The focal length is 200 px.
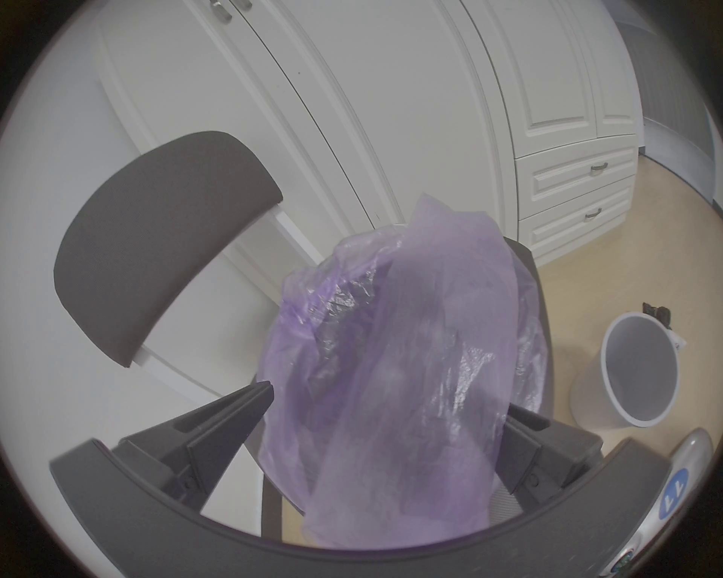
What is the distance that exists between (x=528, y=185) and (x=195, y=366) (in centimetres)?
108.6

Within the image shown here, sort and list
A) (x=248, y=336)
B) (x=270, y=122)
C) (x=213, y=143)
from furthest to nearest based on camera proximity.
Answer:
1. (x=248, y=336)
2. (x=270, y=122)
3. (x=213, y=143)

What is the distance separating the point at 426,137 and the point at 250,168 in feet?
1.136

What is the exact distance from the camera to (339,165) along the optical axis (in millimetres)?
363

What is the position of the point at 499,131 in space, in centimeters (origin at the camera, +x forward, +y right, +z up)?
(30.2, 31.2, 35.8)

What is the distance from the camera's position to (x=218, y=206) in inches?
9.54

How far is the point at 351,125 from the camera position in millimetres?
309

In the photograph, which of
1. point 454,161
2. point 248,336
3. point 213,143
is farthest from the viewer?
point 248,336

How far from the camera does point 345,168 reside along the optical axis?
1.205 feet

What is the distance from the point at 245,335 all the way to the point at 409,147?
2.646 feet

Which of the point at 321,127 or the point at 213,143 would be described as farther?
the point at 321,127

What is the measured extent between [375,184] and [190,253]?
1.220ft

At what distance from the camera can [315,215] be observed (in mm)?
434

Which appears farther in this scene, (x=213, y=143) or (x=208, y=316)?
(x=208, y=316)

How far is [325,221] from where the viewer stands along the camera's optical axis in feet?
1.464

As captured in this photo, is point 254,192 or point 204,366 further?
point 204,366

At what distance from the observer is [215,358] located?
1.756 ft

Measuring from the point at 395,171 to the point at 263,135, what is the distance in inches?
11.26

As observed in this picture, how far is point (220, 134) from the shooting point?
23.5 centimetres

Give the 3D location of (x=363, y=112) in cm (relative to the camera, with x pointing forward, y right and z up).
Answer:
(29.3, 0.4, 34.0)

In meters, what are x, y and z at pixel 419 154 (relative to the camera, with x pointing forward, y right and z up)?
(0.352, 0.123, 0.287)

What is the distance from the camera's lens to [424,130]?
0.317m

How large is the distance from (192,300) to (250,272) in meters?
0.251
